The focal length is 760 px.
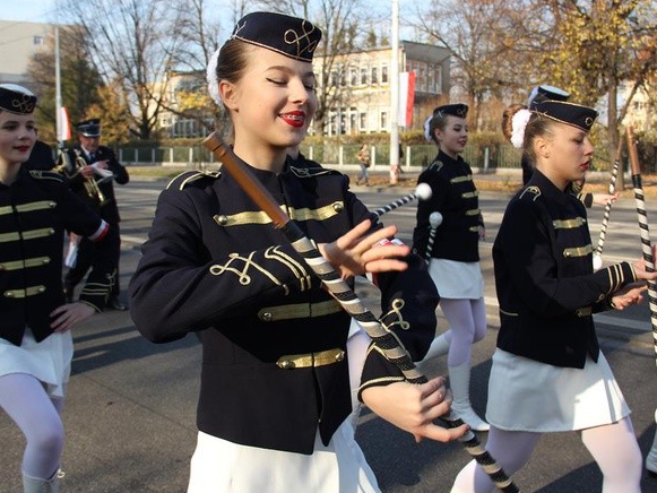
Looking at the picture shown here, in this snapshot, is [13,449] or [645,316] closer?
[13,449]

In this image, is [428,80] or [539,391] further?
[428,80]

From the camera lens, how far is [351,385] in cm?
224

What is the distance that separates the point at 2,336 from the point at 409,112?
24.6 meters

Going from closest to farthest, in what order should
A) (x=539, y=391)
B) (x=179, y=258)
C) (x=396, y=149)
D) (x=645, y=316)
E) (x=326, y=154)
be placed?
1. (x=179, y=258)
2. (x=539, y=391)
3. (x=645, y=316)
4. (x=396, y=149)
5. (x=326, y=154)

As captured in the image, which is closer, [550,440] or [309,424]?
[309,424]

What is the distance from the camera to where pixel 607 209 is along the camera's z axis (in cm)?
483

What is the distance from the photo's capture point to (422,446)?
4787mm

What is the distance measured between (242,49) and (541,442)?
361cm

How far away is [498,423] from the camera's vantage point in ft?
11.1

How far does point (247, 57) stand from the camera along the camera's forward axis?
2123mm

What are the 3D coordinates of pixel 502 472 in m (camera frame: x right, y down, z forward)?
(0.44, 0.56, 1.91)

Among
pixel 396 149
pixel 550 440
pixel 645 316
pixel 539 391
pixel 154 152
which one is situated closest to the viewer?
pixel 539 391

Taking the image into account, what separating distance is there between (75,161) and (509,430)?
7.81 metres

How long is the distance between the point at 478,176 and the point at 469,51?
46.1 feet

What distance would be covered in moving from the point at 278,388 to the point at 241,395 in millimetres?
108

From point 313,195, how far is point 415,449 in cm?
295

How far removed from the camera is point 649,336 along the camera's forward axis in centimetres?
704

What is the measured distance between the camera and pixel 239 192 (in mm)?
2112

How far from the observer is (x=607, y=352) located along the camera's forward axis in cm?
667

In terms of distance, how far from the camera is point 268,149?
2.17m

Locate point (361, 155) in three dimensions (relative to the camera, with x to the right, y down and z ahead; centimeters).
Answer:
(148, -410, 3422)

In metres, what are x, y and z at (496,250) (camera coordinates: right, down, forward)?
(0.78, 0.02, 3.51)
